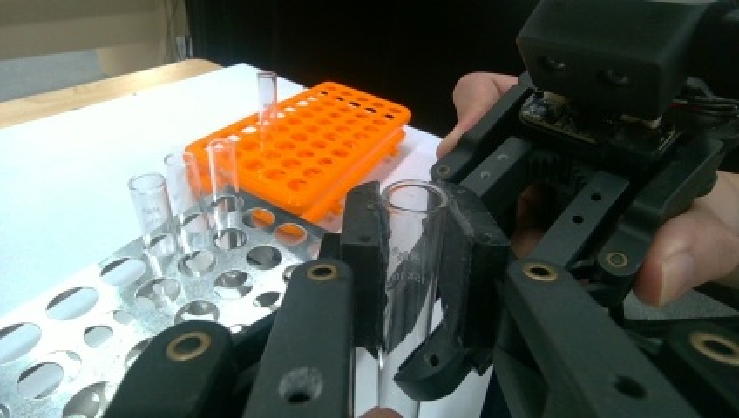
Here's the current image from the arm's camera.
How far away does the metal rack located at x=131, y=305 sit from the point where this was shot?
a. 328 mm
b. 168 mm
b
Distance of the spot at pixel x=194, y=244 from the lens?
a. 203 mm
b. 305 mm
a
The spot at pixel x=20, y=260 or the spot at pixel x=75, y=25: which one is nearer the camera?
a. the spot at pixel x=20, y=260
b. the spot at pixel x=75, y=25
a
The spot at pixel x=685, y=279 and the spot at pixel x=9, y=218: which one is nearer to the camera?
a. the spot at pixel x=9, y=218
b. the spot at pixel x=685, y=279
b
